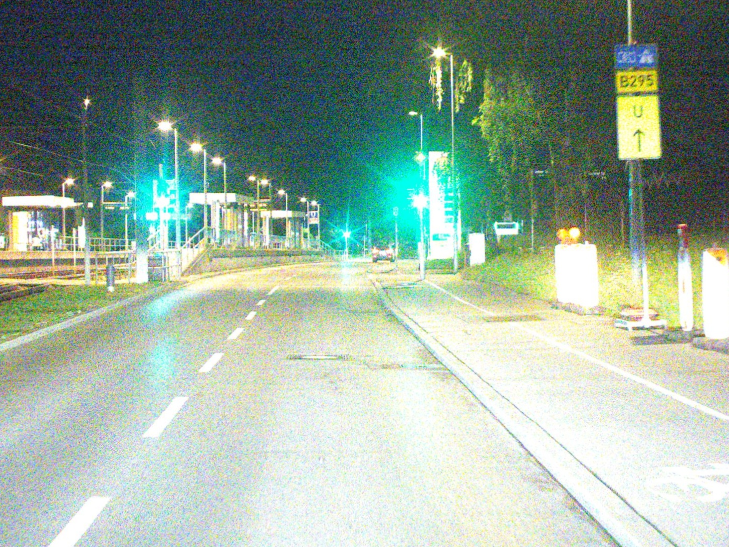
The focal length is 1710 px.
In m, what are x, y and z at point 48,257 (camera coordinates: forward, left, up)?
(77.24, 14.31, 0.72)

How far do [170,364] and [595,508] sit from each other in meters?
11.5

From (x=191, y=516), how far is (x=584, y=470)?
278 centimetres

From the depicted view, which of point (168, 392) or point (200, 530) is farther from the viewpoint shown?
point (168, 392)

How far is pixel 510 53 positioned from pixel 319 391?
4570 centimetres

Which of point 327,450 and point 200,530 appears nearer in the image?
point 200,530

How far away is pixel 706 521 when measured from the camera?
8.96 metres

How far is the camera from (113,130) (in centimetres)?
4731

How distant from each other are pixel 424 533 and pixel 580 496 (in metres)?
1.41

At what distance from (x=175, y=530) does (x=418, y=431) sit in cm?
487

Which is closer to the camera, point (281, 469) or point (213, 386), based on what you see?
point (281, 469)

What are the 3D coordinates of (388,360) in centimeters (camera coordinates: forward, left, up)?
(2188, -31, -110)

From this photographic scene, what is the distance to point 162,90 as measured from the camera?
47672mm

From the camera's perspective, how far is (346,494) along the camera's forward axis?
10357 mm

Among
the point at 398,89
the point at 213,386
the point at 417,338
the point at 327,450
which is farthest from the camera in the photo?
the point at 398,89

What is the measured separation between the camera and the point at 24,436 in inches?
516

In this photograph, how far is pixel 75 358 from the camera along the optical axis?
2127 cm

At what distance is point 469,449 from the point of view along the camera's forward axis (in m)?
12.7

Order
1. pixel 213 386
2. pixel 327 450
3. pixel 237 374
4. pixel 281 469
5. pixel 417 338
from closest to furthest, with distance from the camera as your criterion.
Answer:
pixel 281 469, pixel 327 450, pixel 213 386, pixel 237 374, pixel 417 338

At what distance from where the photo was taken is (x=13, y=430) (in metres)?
13.5

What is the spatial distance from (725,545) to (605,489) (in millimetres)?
1893

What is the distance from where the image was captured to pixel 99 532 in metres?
8.94

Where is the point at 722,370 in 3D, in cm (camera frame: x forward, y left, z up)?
(1794, -374, -101)
